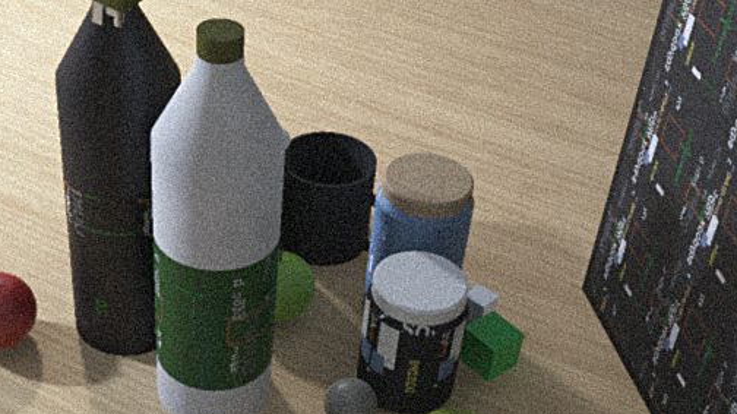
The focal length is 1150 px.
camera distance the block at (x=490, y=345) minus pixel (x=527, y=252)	-16cm.
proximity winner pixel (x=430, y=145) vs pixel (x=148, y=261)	Pixel (x=148, y=261).
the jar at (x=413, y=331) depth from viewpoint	83cm.
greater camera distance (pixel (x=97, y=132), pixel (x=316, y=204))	Pixel (x=316, y=204).
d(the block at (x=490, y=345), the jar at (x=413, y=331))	10cm.
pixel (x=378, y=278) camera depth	84cm.
